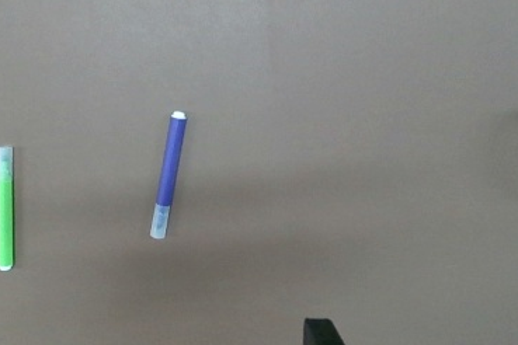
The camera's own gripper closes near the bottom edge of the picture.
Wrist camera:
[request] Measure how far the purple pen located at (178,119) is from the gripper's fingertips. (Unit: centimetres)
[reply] Close to 38.7 cm.
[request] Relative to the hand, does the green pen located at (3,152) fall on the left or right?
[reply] My answer: left.
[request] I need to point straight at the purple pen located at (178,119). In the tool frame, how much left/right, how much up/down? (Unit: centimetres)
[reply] The in-plane displacement from the gripper axis to the purple pen located at (178,119) amounts to 1.0 cm to the right and 3.5 cm up.
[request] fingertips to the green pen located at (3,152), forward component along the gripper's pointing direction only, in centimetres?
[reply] The green pen located at (3,152) is 40.3 cm ahead.
